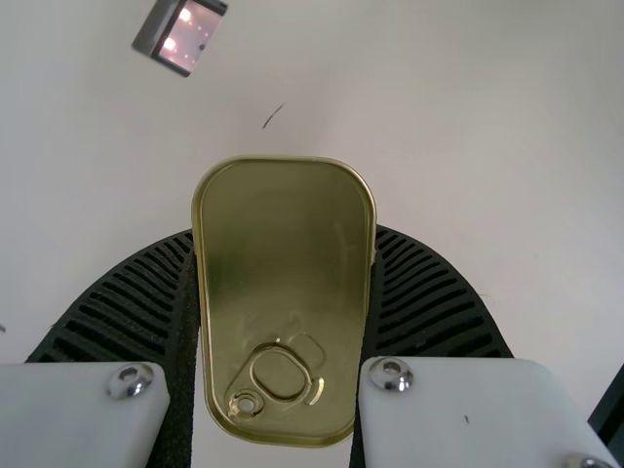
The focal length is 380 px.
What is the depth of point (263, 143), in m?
0.271
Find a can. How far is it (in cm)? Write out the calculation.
Position in the image: (285, 224)
Edge pixels: (283, 157), (283, 445)
Size in pixels = 445 - 157 = 288 px
Real size ≈ 9.4 cm
Depth = focal length · real size / size in pixels = 380 · 9.4 / 288 = 12.4 cm
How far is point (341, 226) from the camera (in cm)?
11.4
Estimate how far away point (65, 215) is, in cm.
28.6
